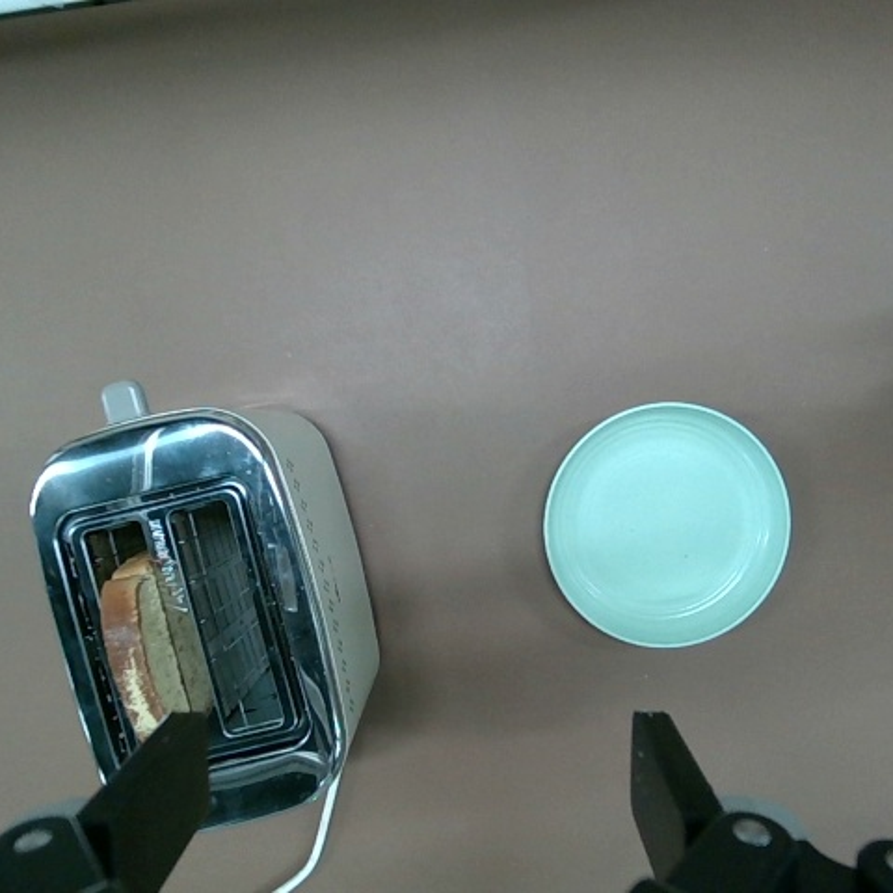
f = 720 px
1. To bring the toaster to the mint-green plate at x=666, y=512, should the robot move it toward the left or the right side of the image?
right
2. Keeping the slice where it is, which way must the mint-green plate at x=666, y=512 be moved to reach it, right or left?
left
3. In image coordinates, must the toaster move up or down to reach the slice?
down
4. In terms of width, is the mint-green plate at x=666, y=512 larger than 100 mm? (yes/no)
yes
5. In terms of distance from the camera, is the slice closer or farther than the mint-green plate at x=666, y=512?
closer
